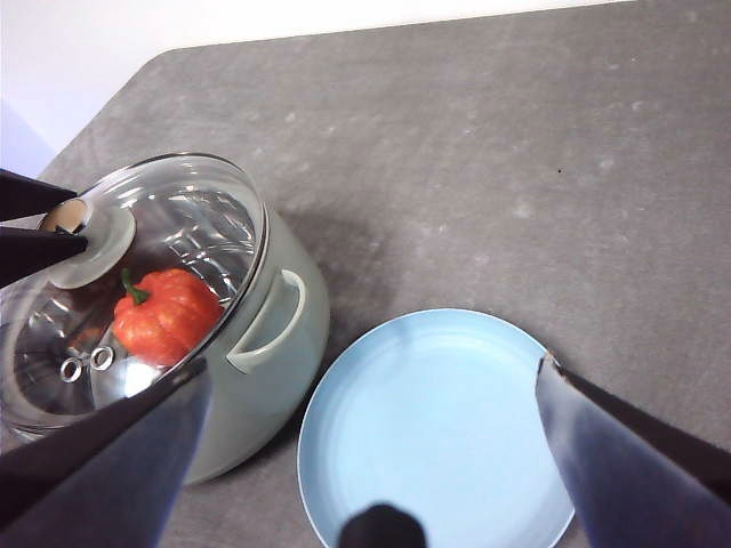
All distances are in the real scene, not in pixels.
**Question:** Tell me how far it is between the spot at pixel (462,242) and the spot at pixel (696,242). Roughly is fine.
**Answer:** Around 7 inches

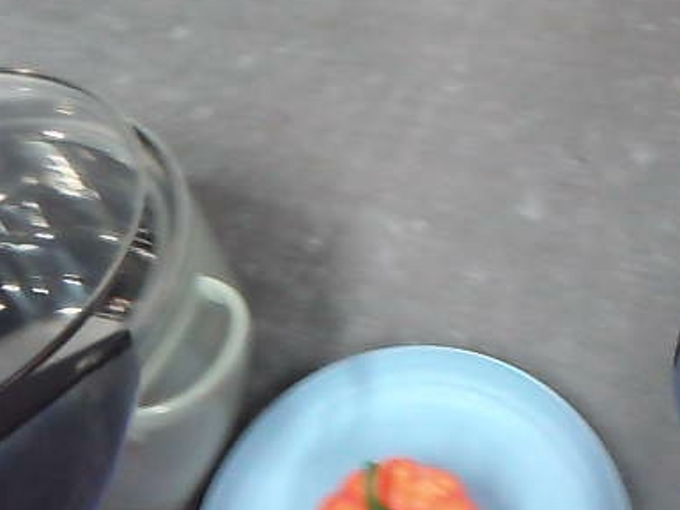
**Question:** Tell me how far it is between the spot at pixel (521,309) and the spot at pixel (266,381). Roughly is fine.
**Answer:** Around 6 inches

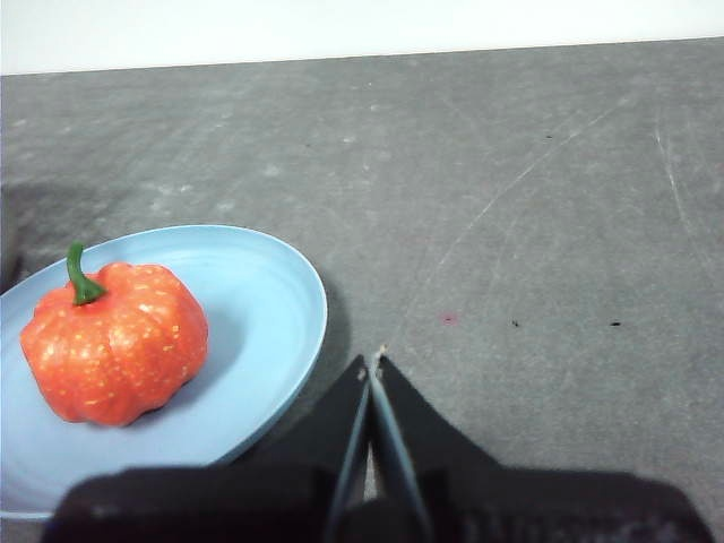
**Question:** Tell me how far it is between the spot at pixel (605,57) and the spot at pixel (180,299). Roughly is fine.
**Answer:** Around 24 inches

